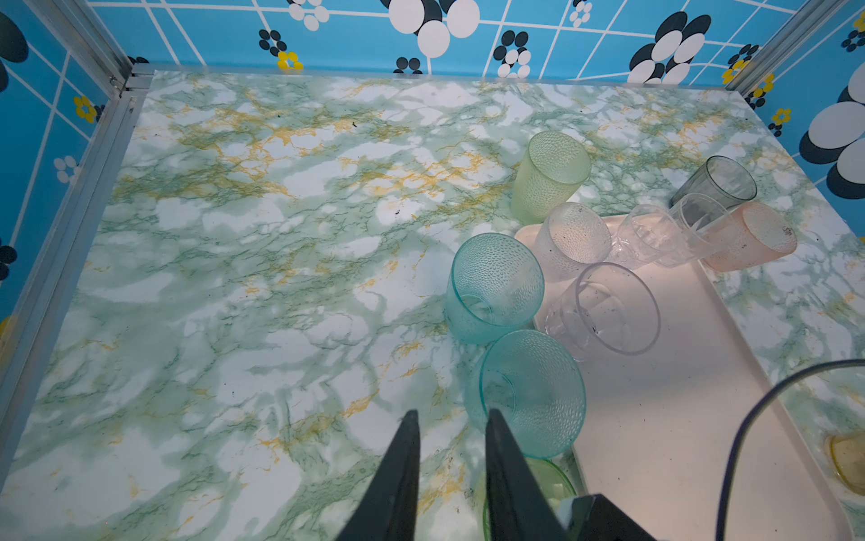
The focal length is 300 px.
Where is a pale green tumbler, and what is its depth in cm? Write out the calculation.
Location: (557, 162)
Opposite edges: (519, 168), (575, 191)
Size in the image = √((575 - 519)² + (191 - 168)²) = 61 px
Physical size ≈ 6.7 cm
Depth = focal length · physical size / size in the image = 300 · 6.7 / 61 = 33.0 cm
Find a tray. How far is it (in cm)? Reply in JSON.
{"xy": [671, 399], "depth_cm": 34.5}
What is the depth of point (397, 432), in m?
0.081
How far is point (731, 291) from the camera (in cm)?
43.0
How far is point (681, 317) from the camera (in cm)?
39.4
